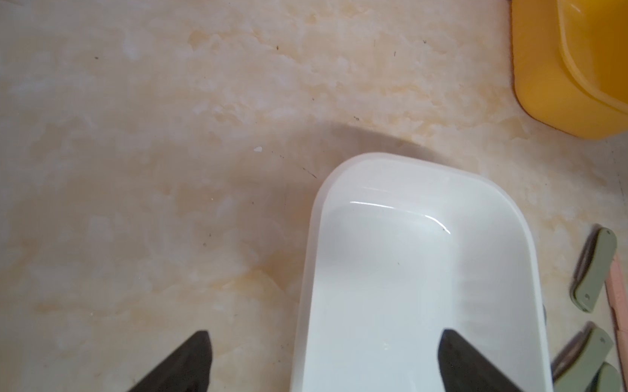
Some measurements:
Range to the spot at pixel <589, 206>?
11.3 inches
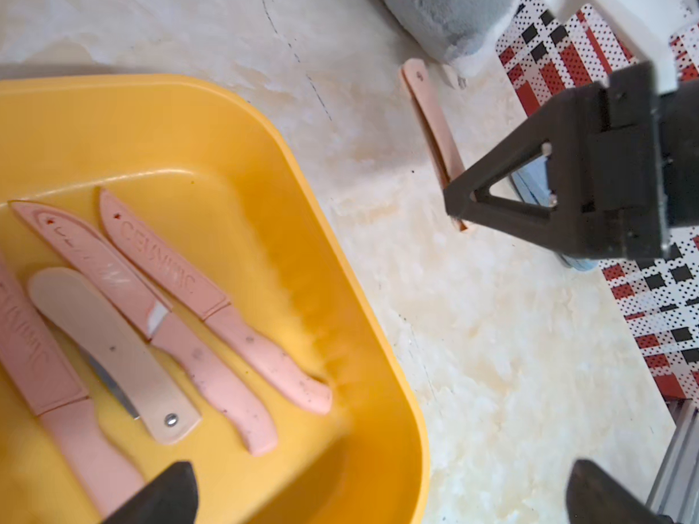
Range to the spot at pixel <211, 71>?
11.2 inches
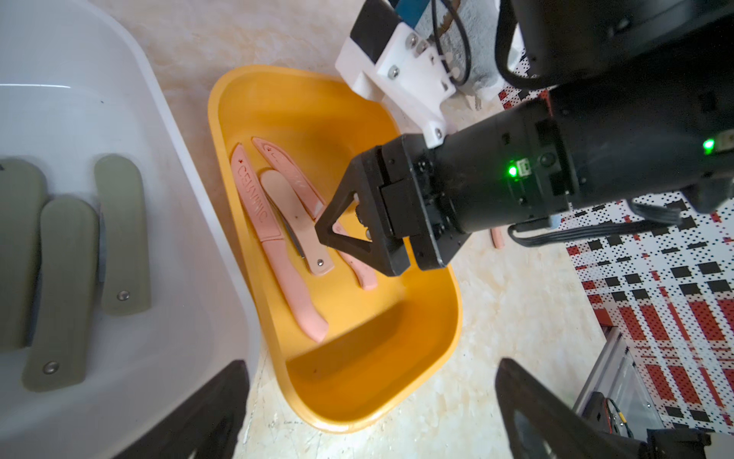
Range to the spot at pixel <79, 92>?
6.9 inches
